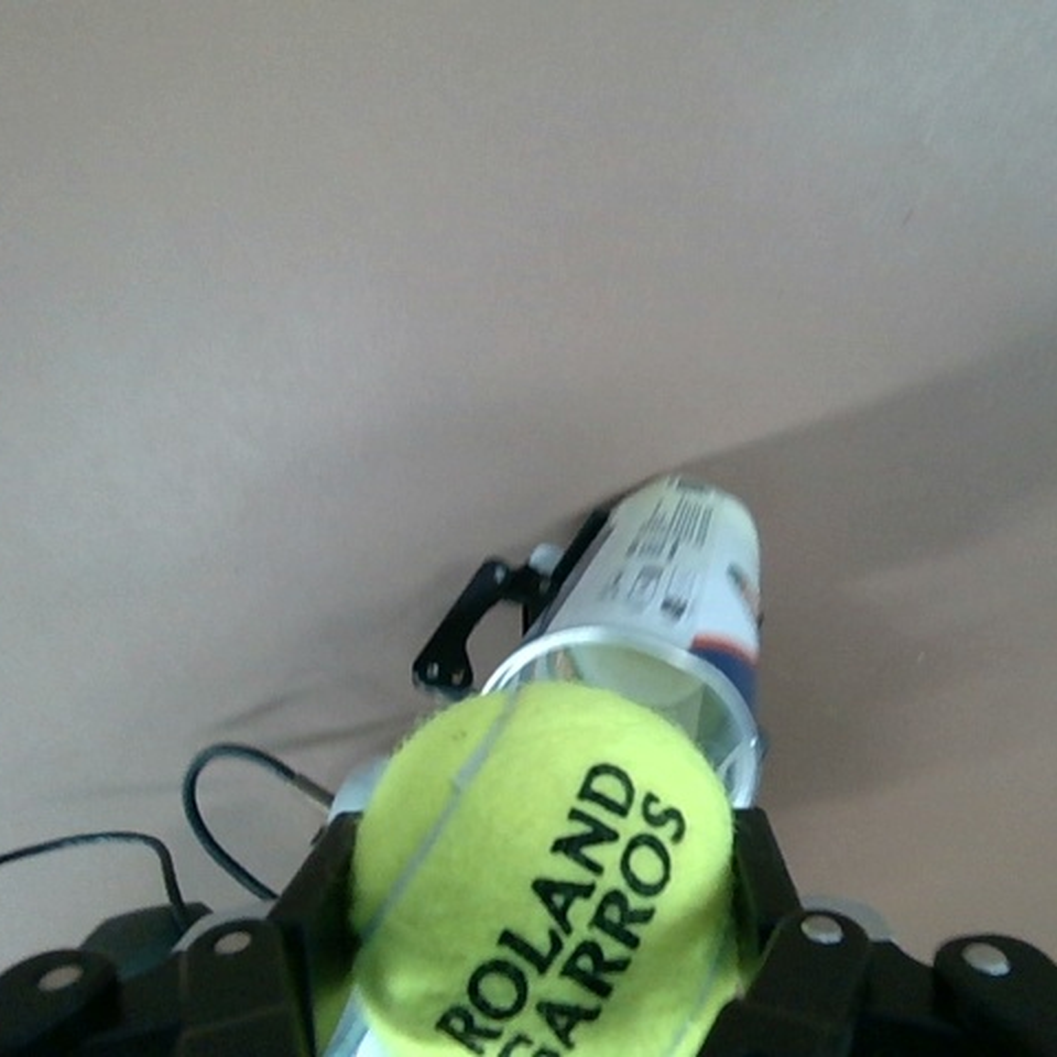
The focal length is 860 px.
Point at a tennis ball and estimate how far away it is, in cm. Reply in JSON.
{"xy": [545, 875], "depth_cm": 12.4}
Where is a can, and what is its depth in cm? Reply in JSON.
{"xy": [652, 622], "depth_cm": 24.1}
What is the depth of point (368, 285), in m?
0.40
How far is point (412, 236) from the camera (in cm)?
38.8
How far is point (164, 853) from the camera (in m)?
0.51
